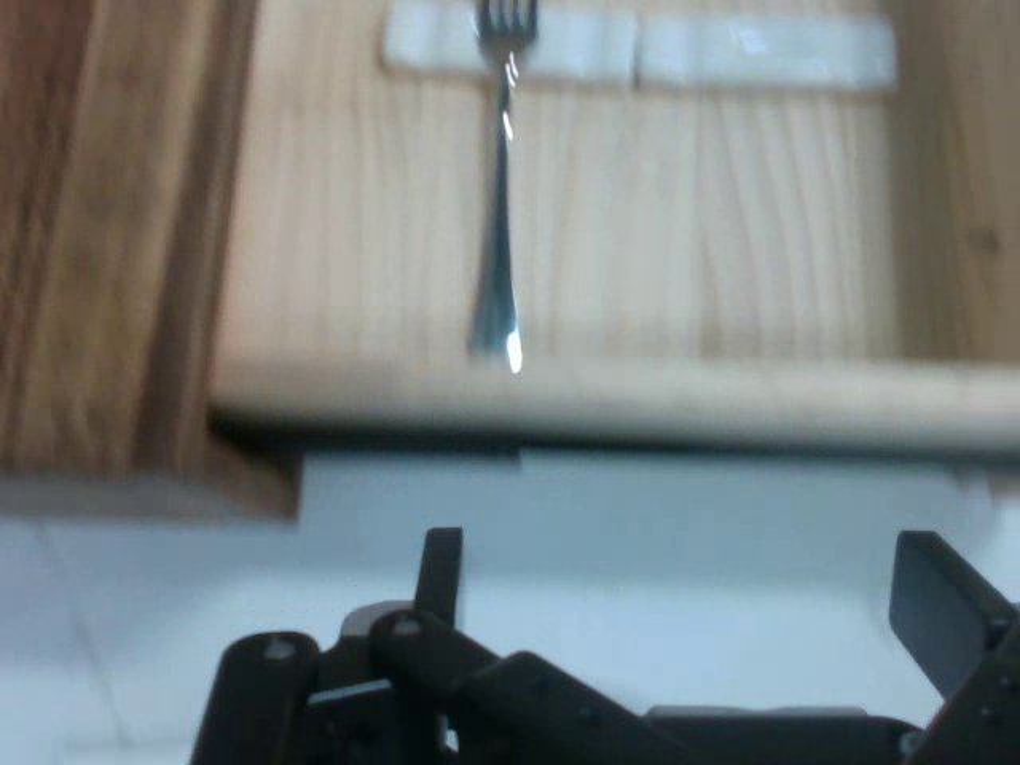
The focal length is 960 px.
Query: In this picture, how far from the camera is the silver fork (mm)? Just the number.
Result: 440
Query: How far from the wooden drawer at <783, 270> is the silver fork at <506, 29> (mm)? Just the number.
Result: 165
